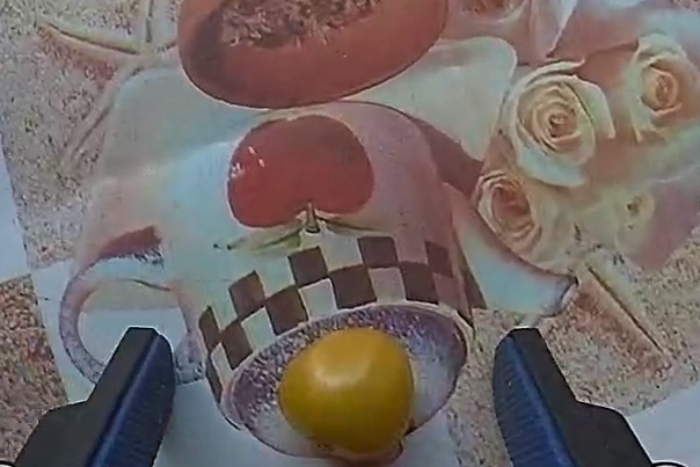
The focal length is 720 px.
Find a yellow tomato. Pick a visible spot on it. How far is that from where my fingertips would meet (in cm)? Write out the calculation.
Where the fingertips would meet: pixel (330, 344), depth ≈ 13.1 cm
Yellow tomato: pixel (347, 388), depth ≈ 10.8 cm
Ahead = object depth − fingertip depth = 10.8 − 13.1 = -2.3 cm
Right of the fingertips ≈ 0.3 cm
Down from the fingertips ≈ 0.1 cm
Total distance = √(ahead² + right² + down²) = √((-2.3)² + 0.3² + 0.1²) = 2.3 cm
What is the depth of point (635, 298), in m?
0.126
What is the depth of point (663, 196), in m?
0.130
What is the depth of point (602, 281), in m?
0.127
